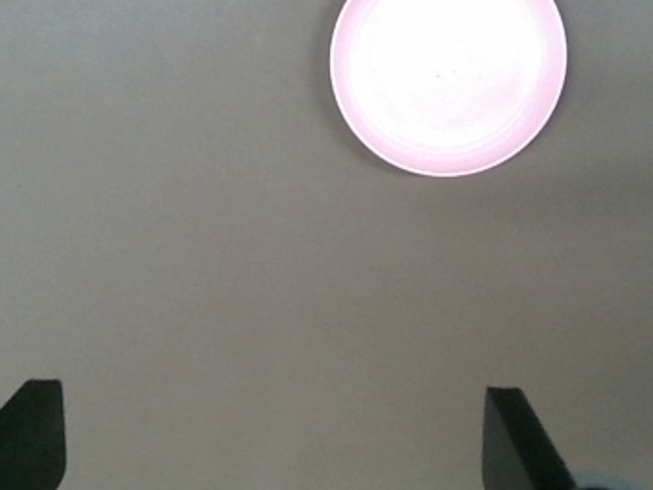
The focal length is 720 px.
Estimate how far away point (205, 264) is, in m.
0.68
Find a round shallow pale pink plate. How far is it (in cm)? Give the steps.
Position in the image: (449, 58)
Edge pixels: (329, 58), (567, 58)
Span in the image = 567 - 329 = 238 px
True span ~ 20.1 cm
Depth = focal length * true span / span in the image = 720 * 20.1 / 238 = 60.8 cm
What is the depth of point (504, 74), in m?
0.62
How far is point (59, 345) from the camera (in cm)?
70.1
